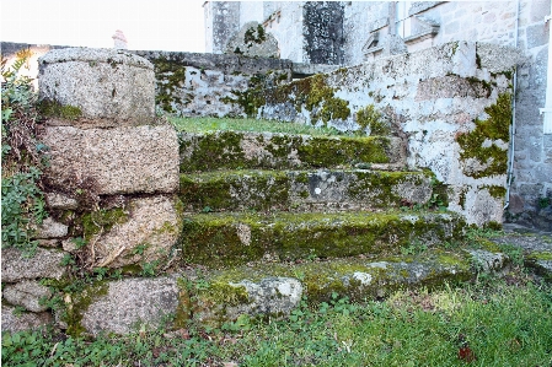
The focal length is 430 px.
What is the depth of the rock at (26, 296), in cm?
228.9
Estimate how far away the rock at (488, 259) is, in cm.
323.6
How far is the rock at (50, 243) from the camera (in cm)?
234.6
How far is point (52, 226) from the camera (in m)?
2.32
